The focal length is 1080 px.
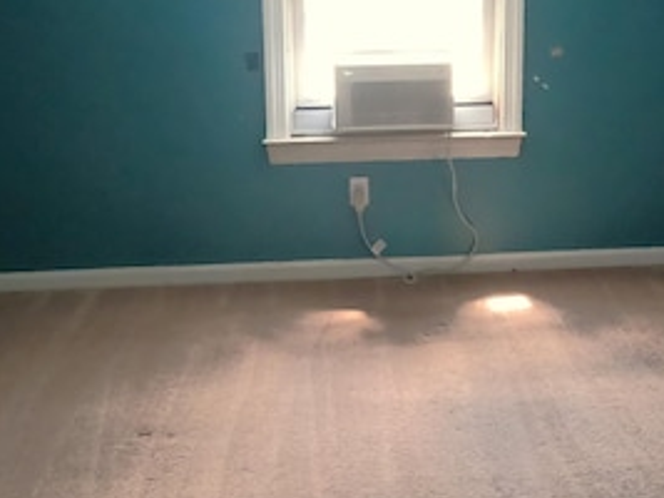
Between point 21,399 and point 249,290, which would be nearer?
point 21,399

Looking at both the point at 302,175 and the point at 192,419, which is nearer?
the point at 192,419

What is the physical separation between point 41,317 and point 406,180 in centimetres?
145

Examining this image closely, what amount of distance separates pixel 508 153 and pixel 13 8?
1964mm

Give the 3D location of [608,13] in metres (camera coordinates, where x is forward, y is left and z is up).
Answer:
(4.13, -1.10, 0.93)

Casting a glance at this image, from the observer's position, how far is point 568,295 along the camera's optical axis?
4156mm

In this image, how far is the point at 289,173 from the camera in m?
4.27

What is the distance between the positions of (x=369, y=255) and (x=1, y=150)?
1466mm

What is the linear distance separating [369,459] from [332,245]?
1.47m

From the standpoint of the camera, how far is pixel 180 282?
4.40 m

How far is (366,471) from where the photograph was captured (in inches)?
117

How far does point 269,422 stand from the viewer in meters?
3.28

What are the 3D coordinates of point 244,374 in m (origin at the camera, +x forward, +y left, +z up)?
(3.59, 0.27, -0.39)

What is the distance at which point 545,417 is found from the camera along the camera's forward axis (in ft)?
10.6

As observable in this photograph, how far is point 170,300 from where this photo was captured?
4.26m

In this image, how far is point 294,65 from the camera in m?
4.21

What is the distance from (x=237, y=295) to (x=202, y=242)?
0.87ft

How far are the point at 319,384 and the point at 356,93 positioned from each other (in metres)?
1.20

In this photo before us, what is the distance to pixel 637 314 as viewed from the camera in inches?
155

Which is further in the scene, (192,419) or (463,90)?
(463,90)

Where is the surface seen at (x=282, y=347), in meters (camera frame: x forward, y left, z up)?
(3.78, 0.16, -0.33)
